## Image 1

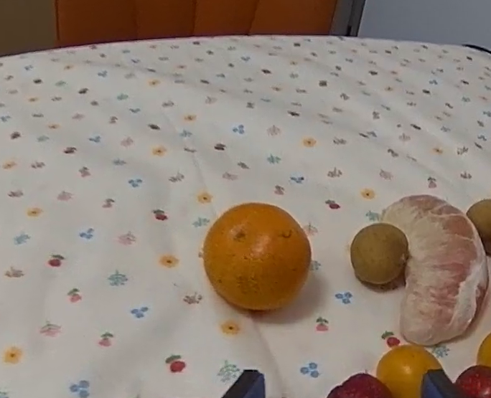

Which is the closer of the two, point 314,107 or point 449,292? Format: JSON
{"result": "point 449,292"}
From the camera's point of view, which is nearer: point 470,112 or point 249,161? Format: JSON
{"result": "point 249,161"}
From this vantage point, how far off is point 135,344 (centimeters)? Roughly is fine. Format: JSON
{"result_cm": 20}
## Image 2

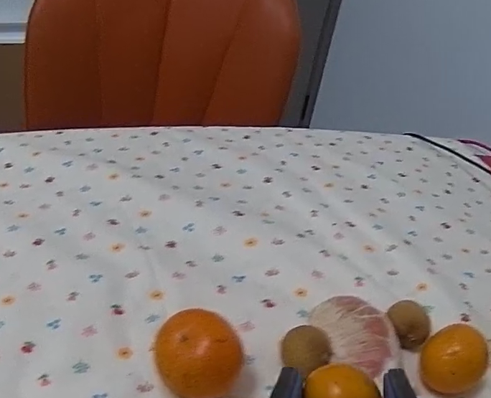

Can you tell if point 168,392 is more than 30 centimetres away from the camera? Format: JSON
{"result": false}
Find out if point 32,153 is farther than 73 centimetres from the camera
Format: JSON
{"result": false}
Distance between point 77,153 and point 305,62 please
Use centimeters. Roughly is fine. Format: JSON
{"result_cm": 169}
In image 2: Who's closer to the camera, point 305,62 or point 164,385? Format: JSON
{"result": "point 164,385"}
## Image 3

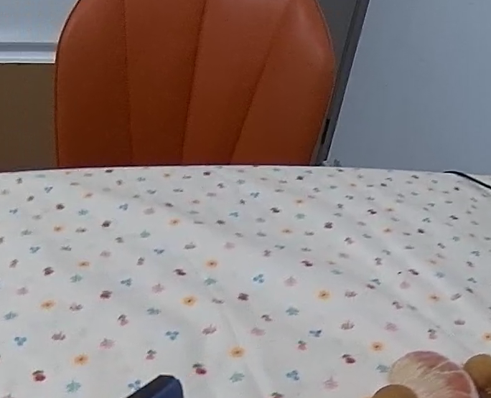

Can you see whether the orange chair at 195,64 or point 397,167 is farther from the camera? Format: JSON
{"result": "point 397,167"}
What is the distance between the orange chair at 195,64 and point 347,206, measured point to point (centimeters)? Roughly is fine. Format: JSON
{"result_cm": 57}
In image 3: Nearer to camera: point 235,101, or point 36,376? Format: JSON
{"result": "point 36,376"}
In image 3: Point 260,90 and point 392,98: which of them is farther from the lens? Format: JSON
{"result": "point 392,98"}
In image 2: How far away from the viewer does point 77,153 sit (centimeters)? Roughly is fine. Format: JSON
{"result_cm": 44}
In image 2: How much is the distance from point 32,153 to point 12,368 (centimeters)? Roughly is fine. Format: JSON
{"result_cm": 23}
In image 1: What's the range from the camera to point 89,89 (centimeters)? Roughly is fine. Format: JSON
{"result_cm": 37}
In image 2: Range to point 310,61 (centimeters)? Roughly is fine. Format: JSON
{"result_cm": 202}
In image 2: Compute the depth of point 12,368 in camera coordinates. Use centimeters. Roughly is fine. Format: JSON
{"result_cm": 24}
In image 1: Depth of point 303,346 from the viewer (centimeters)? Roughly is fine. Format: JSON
{"result_cm": 20}
